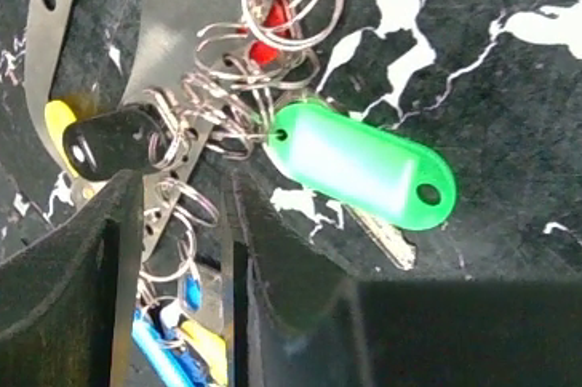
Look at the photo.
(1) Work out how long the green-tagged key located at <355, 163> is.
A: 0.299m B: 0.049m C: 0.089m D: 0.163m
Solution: B
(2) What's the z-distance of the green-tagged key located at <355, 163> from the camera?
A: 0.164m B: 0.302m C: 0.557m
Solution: A
